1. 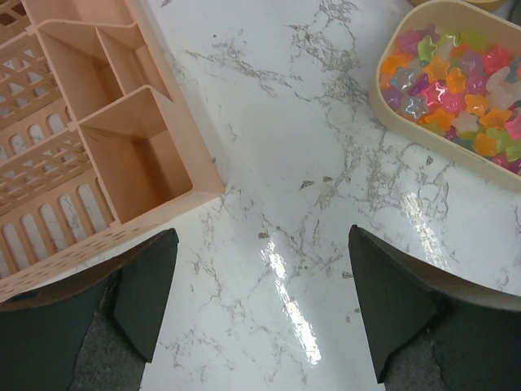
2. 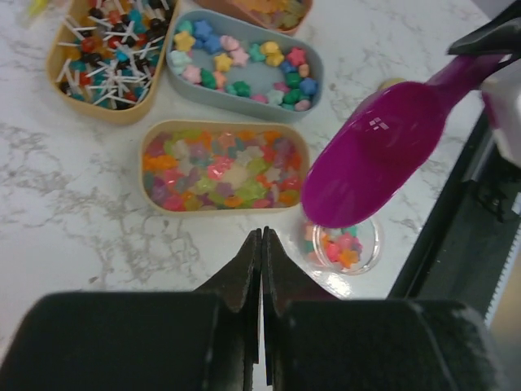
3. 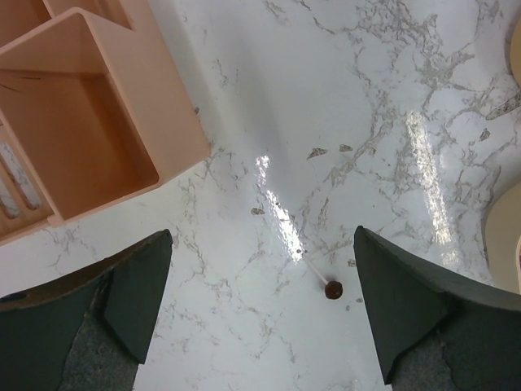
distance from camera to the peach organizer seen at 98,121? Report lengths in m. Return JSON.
{"estimate_m": 0.222}
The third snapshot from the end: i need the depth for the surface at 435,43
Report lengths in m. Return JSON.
{"estimate_m": 0.269}
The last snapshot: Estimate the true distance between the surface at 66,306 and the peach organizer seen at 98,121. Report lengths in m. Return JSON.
{"estimate_m": 0.184}
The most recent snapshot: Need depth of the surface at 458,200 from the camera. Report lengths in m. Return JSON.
{"estimate_m": 0.228}
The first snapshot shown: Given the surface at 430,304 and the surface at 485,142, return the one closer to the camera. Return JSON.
{"estimate": "surface at 430,304"}
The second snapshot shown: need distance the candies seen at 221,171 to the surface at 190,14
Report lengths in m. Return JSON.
{"estimate_m": 0.184}
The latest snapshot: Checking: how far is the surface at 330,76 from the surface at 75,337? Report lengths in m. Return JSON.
{"estimate_m": 0.201}
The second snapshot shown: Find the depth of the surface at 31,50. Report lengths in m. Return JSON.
{"estimate_m": 0.347}
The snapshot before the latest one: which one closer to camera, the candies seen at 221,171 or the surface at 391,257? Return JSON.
{"estimate": "candies seen at 221,171"}
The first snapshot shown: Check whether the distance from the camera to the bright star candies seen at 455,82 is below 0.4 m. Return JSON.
{"estimate": true}
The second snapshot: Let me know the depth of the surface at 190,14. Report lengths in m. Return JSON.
{"estimate_m": 0.366}
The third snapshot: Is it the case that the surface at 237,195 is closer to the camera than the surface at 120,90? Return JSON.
{"estimate": false}
